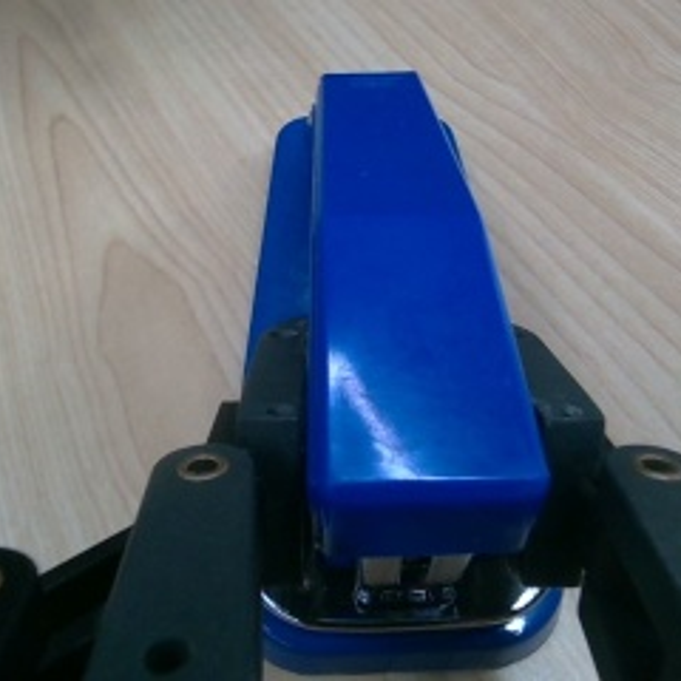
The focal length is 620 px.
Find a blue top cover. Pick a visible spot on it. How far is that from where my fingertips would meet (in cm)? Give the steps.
Where the fingertips would meet: pixel (393, 376), depth ≈ 11.2 cm
Blue top cover: pixel (427, 466), depth ≈ 6.7 cm
Ahead = object depth − fingertip depth = 6.7 − 11.2 = -4.5 cm
Right of the fingertips ≈ 0.0 cm
Down from the fingertips ≈ 0.7 cm
Straight-line distance = √(ahead² + right² + down²) = √((-4.5)² + 0.0² + 0.7²) = 4.6 cm
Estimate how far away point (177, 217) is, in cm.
16.3
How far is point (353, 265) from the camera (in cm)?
8.7
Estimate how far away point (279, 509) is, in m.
0.076
